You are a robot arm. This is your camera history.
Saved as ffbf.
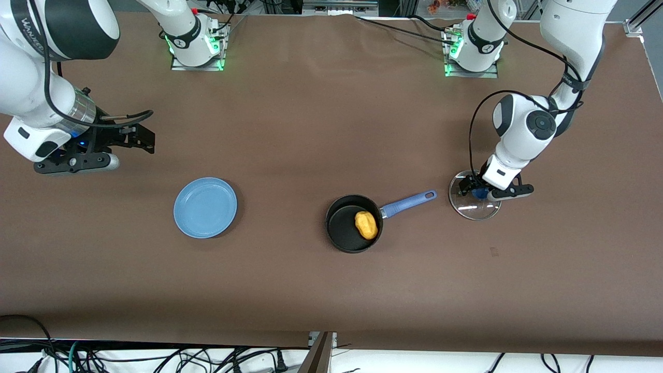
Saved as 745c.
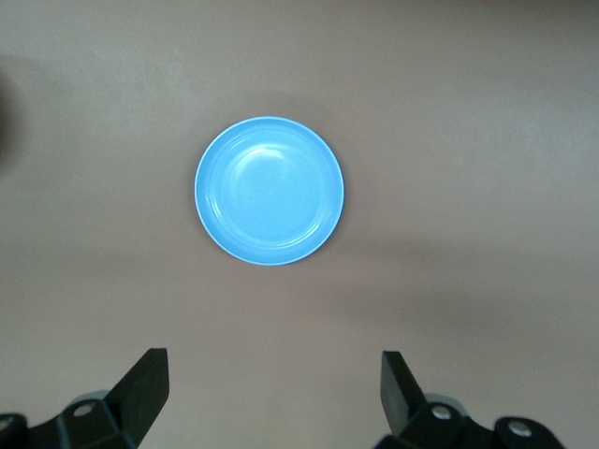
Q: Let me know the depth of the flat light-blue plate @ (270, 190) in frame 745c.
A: 49.9 cm
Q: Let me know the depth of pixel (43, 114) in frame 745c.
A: 48.8 cm
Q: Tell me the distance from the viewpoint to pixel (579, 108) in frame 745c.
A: 48.4 cm
